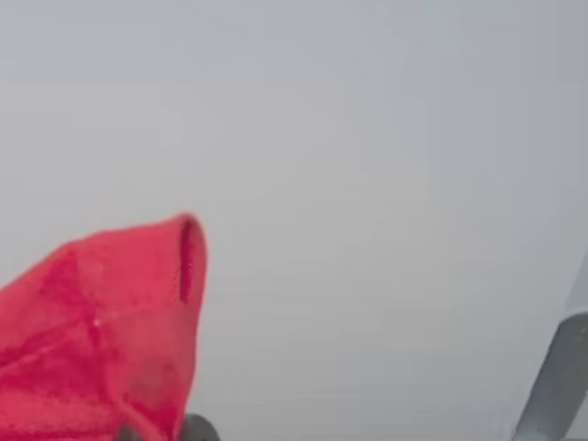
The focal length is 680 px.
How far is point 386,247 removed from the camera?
0.44m

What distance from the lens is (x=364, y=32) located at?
14.03 inches

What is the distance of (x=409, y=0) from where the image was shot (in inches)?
13.72

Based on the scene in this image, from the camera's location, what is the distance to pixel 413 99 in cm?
38.1

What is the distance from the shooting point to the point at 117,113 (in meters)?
0.37

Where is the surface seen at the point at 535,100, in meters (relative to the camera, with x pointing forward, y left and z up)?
(0.392, -0.122, 0.060)

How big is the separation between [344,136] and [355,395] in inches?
7.86

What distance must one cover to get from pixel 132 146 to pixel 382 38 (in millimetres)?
139

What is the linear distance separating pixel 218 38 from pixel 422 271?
0.20 meters

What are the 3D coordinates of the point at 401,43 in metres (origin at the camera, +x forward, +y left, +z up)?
(0.361, -0.050, 0.084)

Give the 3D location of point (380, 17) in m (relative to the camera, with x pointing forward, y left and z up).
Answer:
(0.352, -0.039, 0.095)

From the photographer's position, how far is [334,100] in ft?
1.24

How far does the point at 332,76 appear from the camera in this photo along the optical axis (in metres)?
0.37

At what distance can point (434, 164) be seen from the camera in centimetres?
40.8

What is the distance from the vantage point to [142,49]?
34.9 cm
